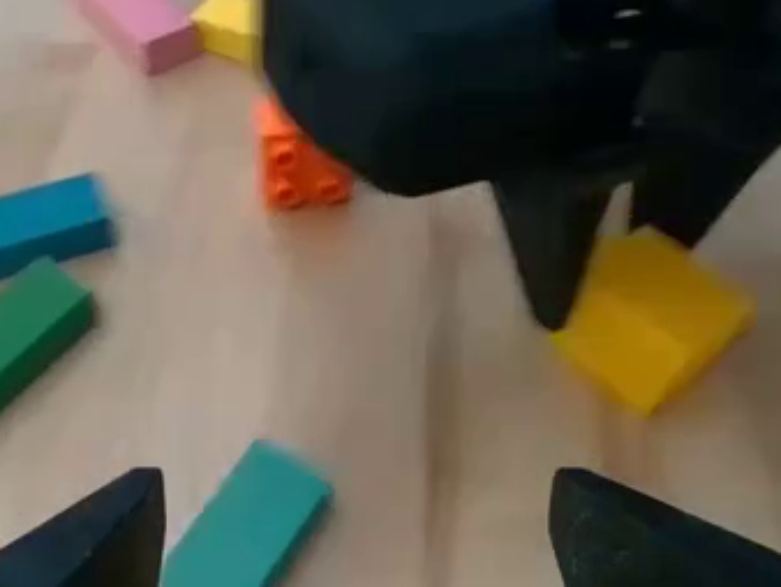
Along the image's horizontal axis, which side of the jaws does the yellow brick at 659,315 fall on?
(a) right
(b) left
a
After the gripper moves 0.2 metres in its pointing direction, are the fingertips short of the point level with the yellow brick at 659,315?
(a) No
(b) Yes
a
